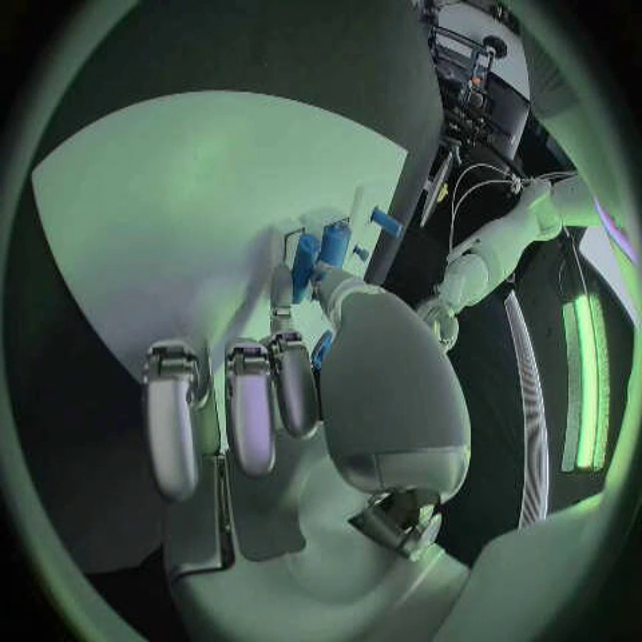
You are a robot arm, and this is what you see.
how far is it the surface at column 274, row 155 to the surface at column 277, row 232
[m]
Answer:
0.040
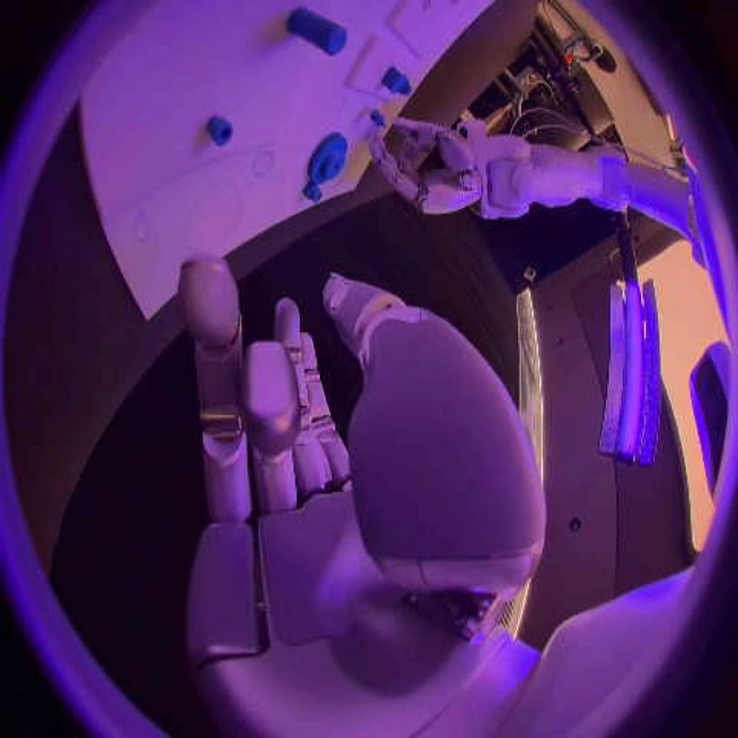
how far is it the surface at column 200, row 206 to the surface at column 292, row 236
[m]
Answer:
0.232
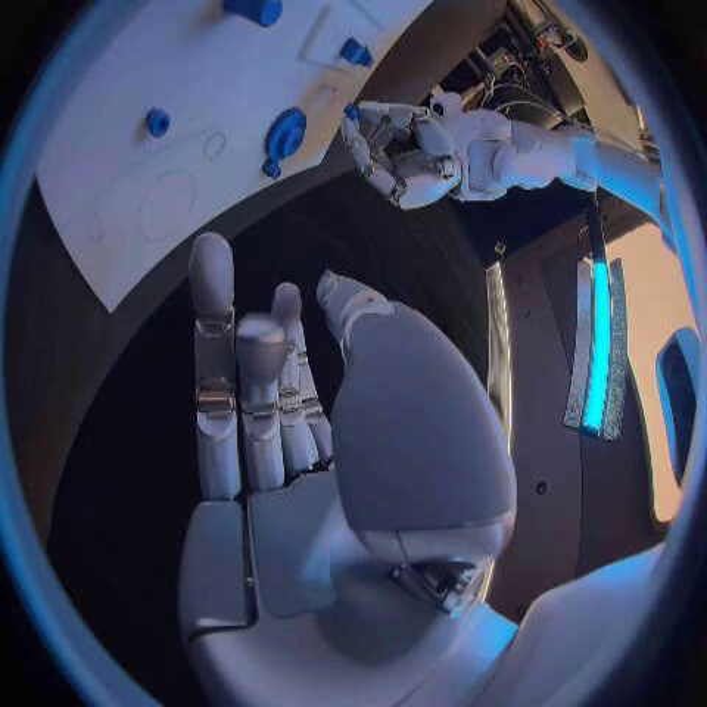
how far is it the surface at column 311, row 133 to the surface at column 217, row 162
[m]
Answer:
0.159
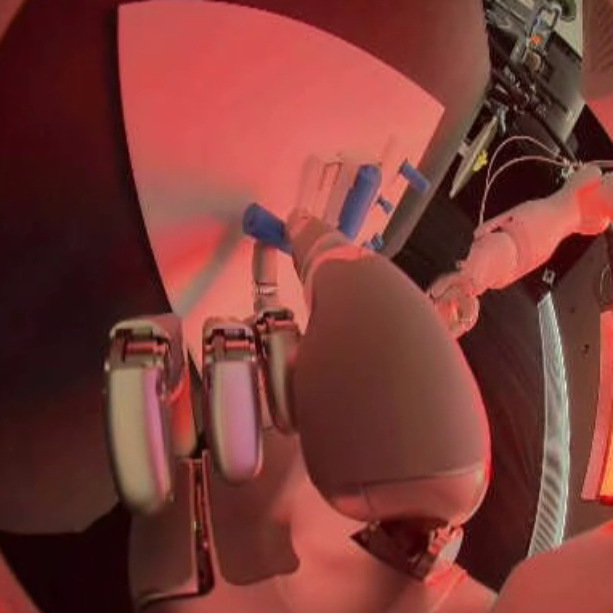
how far is it the surface at column 280, row 175 to the surface at column 162, row 185
[m]
Answer:
0.074
